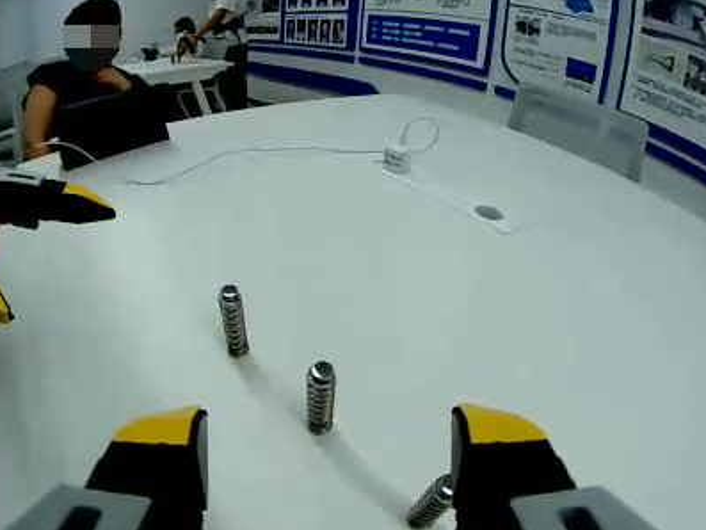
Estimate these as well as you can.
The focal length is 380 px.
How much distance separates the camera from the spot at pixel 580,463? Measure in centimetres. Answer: 19.5 cm
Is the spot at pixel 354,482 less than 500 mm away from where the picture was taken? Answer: yes
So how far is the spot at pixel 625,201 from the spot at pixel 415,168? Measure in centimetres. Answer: 45.4 cm
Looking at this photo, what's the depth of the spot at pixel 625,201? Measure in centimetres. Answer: 60.8 cm
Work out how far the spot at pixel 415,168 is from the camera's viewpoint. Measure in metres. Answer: 0.600 m
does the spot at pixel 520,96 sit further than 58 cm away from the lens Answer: yes
